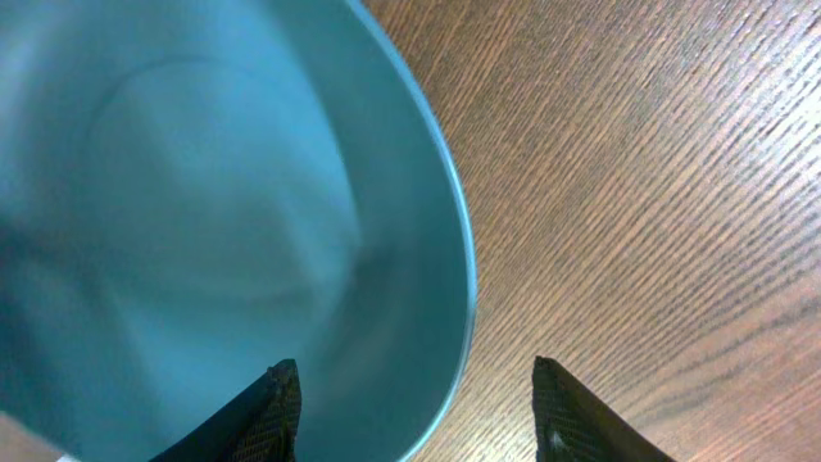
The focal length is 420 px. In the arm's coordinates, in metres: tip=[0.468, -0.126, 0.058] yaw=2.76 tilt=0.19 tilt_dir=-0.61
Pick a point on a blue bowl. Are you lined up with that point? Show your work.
Blue bowl: at (235, 226)
Where the gripper would land: (439, 258)
Gap right in the picture ≈ -0.082 m
Gap up in the picture ≈ 0.006 m
Picture right, in the arm's axes = (cos(yaw), sin(yaw)) = (cos(2.76), sin(2.76)) = (-0.928, 0.372)
Picture up, in the arm's axes = (-sin(yaw), cos(yaw)) = (-0.372, -0.928)
Move = gap right × picture right + gap up × picture up = -0.082 × (-0.928, 0.372) + 0.006 × (-0.372, -0.928) = (0.074, -0.036) m
Target = tip + move = (0.468, -0.126) + (0.074, -0.036) = (0.542, -0.162) m
Length of the move = √(0.074² + (-0.036)²) = 0.082 m
Lined up (within 0.02 m)? 0.082 ≥ 0.02, so no
